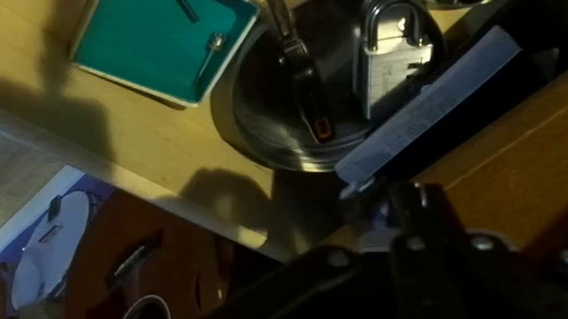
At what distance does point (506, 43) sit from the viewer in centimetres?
28.1

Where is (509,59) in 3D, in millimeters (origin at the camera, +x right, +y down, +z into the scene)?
(116, -52, 278)

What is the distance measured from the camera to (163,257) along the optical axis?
30.21 inches

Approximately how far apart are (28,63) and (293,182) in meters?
0.186

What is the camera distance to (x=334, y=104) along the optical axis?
33.4cm

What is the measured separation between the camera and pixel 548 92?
0.216m

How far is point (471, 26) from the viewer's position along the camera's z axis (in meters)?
0.316

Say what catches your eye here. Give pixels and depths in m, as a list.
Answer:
- round metal tin (283, 134): 0.338 m
- grey box (434, 104): 0.299 m
- padlock (393, 55): 0.312 m
- green-lined box (156, 22): 0.280 m

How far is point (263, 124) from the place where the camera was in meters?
0.329

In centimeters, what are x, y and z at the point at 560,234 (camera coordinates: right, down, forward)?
(14.4, 3.9, 27.9)

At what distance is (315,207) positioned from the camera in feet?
1.276

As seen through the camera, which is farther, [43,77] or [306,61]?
[306,61]

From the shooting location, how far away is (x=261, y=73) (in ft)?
0.981

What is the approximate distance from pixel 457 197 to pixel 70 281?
85.3cm

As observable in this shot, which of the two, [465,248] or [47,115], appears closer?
[465,248]

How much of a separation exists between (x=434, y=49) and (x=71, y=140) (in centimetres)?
19.7

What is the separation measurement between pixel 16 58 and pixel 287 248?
6.80 inches

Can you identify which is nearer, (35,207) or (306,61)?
(306,61)
